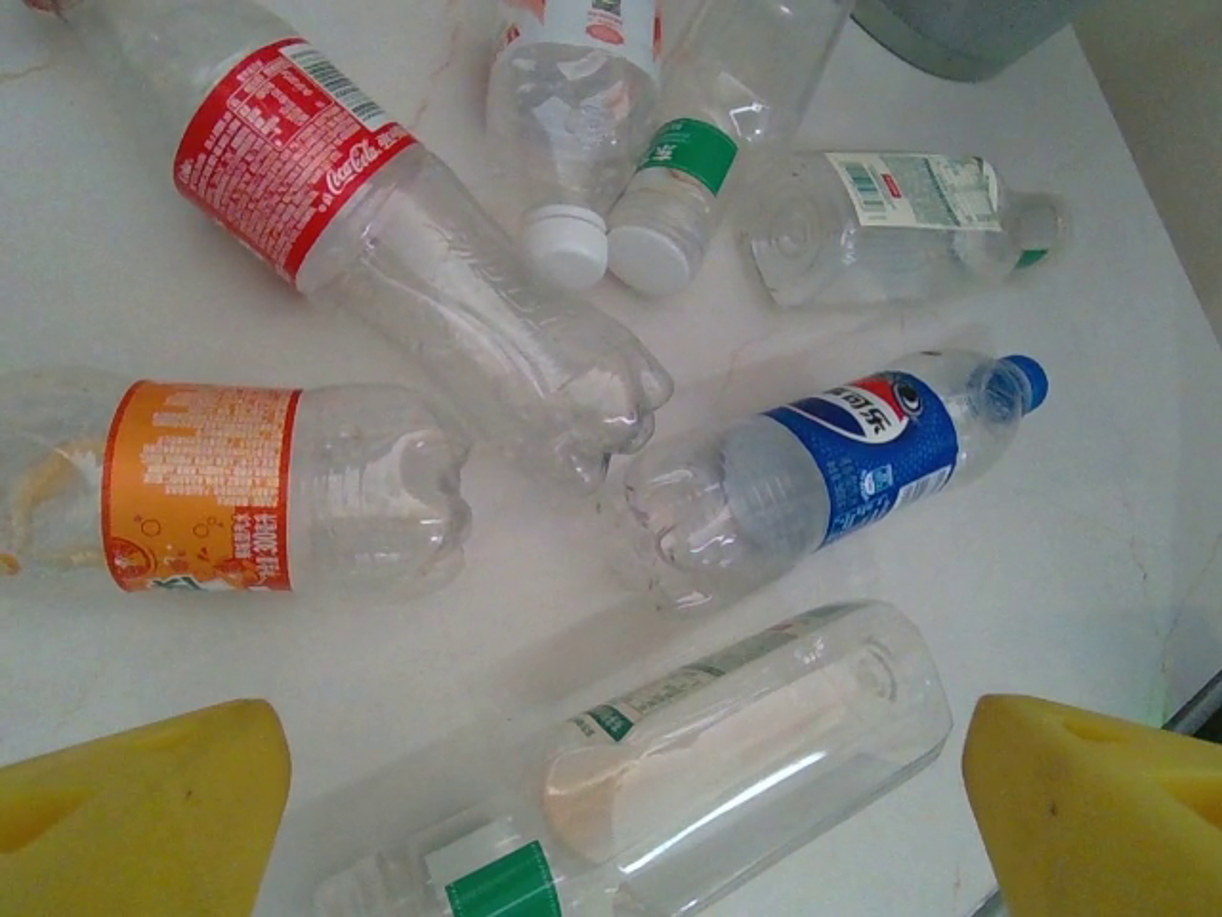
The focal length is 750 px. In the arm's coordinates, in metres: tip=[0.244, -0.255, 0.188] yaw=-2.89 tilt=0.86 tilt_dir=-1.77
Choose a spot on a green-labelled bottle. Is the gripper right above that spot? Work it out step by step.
Green-labelled bottle: at (726, 747)
Going straight down, the gripper lands at: (388, 709)
Offset right in the image ≈ 0.094 m
Offset up in the image ≈ -0.012 m
Image right, in the arm's axes = (cos(yaw), sin(yaw)) = (cos(-2.89), sin(-2.89)) = (-0.969, -0.249)
Image up, in the arm's axes = (-sin(yaw), cos(yaw)) = (0.249, -0.969)
Move = offset right × image right + offset up × image up = 0.094 × (-0.969, -0.249) + (-0.012) × (0.249, -0.969) = (-0.094, -0.012) m
New position = tip + move = (0.244, -0.255) + (-0.094, -0.012) = (0.150, -0.267) m
Length of the move = √((-0.094)² + (-0.012)²) = 0.095 m
Lined up (within 0.02 m)? 0.095 ≥ 0.02, so no
